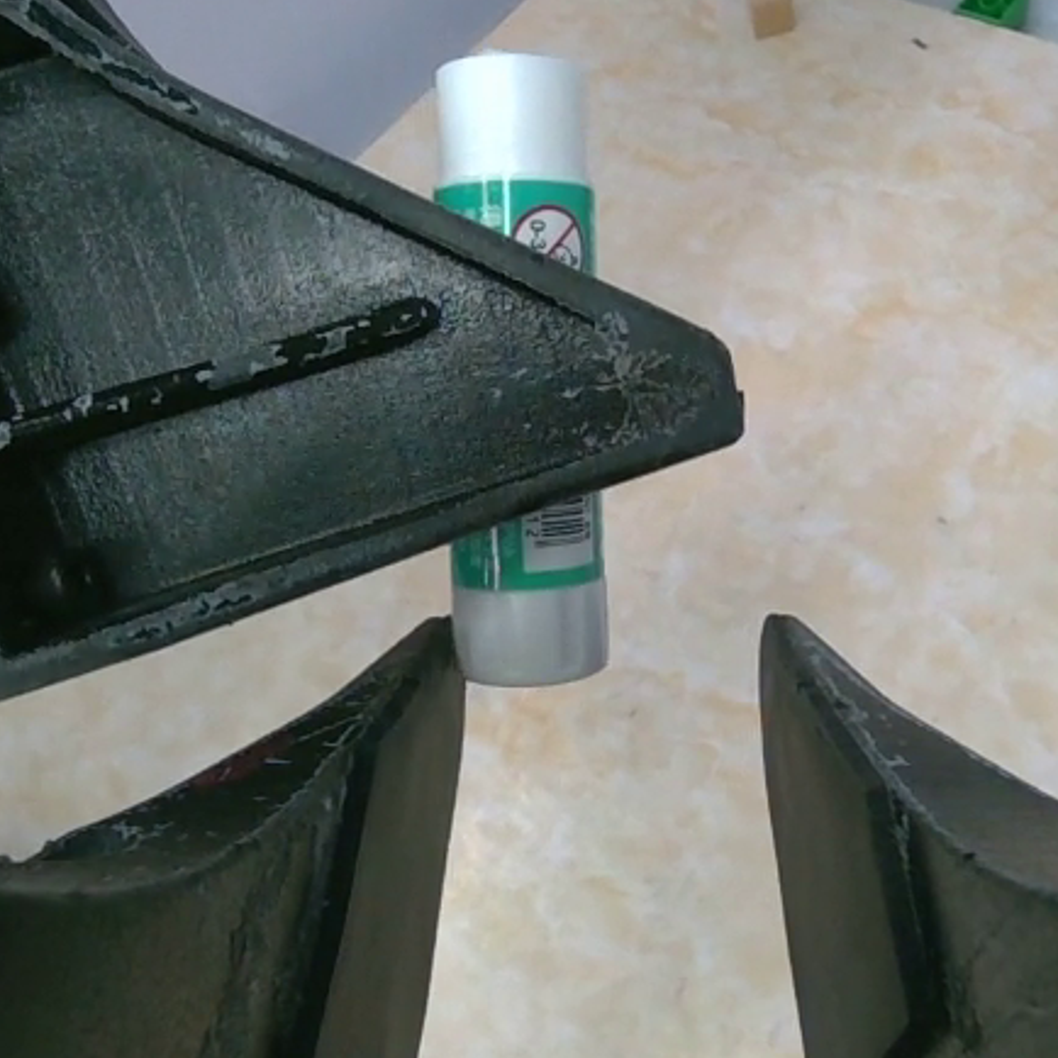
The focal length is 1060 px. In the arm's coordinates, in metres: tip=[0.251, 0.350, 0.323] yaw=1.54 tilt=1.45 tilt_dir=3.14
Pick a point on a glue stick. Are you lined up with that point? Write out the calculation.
Glue stick: pixel (513, 132)
Where the gripper would land if lowered straight down: (611, 640)
Error right in the picture ≈ 0.002 m
Error up in the picture ≈ 0.033 m
Picture right, in the arm's axes = (cos(yaw), sin(yaw)) = (cos(1.54), sin(1.54)) = (0.031, 1.000)
Picture up, in the arm's axes = (-sin(yaw), cos(yaw)) = (-1.000, 0.031)
Move = error right * picture right + error up * picture up = 0.002 * (0.031, 1.000) + 0.033 * (-1.000, 0.031) = (-0.033, 0.003) m
Goal = tip + move = (0.251, 0.350) + (-0.033, 0.003) = (0.218, 0.353) m
Length of the move = sqrt((-0.033)^2 + 0.003^2) = 0.033 m
Lined up (within 0.02 m)? 0.033 >= 0.02, so no
